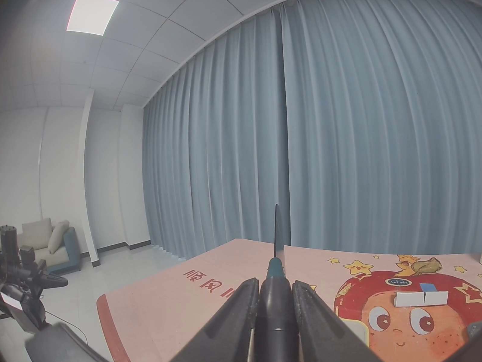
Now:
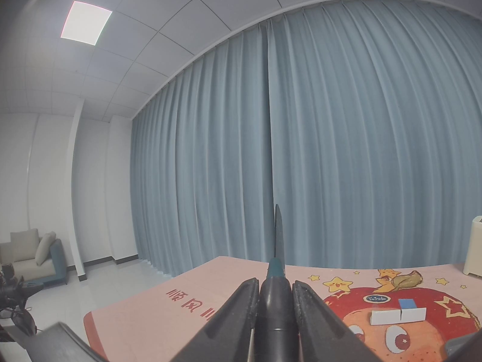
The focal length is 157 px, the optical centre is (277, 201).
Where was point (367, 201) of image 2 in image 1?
[385, 187]
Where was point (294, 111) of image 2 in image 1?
[311, 95]
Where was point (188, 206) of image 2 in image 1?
[202, 191]
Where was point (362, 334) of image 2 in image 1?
[387, 315]
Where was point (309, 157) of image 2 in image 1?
[326, 141]
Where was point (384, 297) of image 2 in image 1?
[405, 280]
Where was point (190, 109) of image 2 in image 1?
[203, 95]
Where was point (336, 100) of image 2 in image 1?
[354, 84]
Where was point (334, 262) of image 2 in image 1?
[349, 248]
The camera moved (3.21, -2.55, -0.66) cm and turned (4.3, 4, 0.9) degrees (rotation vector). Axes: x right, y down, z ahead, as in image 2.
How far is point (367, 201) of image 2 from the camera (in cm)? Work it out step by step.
Same point in image 1: (385, 187)
Lens distortion: too large to triangulate
Estimated depth ≈ 86.4 cm
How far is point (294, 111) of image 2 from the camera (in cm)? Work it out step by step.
Same point in image 1: (311, 95)
Lens distortion: too large to triangulate
Estimated depth ≈ 100.2 cm
